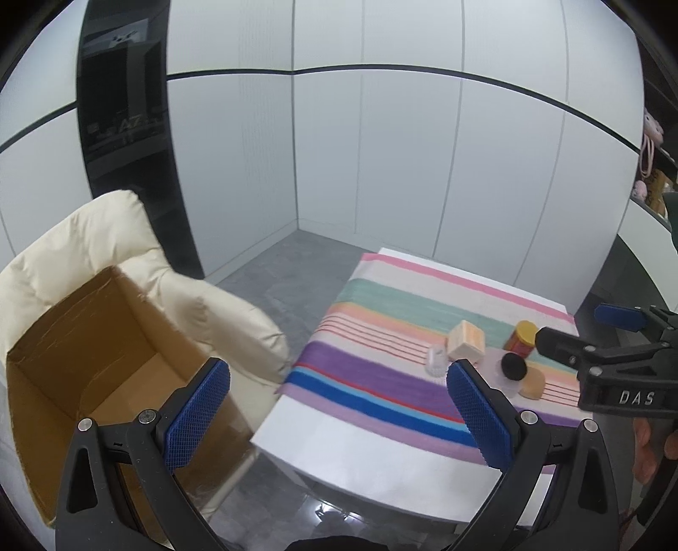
> which of the spot at pixel (219,272) and the spot at pixel (266,333) does the camera see from farther away
the spot at pixel (219,272)
> In this picture, how far from the camera is the spot at pixel (483,96)? (Unit: inches) Round it.
roughly 29 inches
> Estimate, in the real 3D scene, the distance from the spot at pixel (483,96) to the spot at pixel (266,333). (Unit: inches) Round it.
roughly 46 inches
> please estimate depth for the spot at pixel (159,104)
(Unit: inches) Round it.
roughly 24 inches
> Which would the camera see as farther away: the spot at pixel (446,95) or the spot at pixel (509,98)?
the spot at pixel (446,95)
